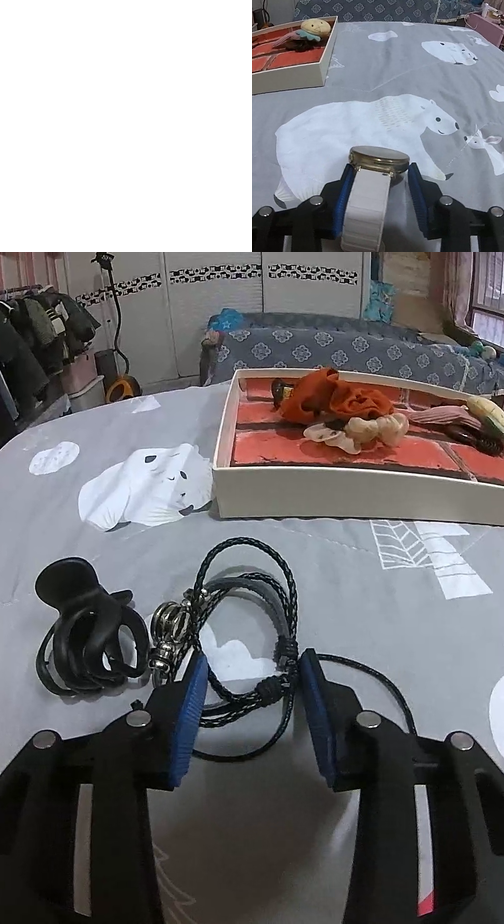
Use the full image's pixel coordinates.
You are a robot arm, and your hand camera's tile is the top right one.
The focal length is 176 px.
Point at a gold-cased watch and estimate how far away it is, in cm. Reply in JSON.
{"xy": [380, 160], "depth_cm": 10.6}
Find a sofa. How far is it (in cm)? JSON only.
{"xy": [380, 6], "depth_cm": 127.9}
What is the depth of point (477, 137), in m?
0.16
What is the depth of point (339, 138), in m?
0.16
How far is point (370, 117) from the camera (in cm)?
17.6
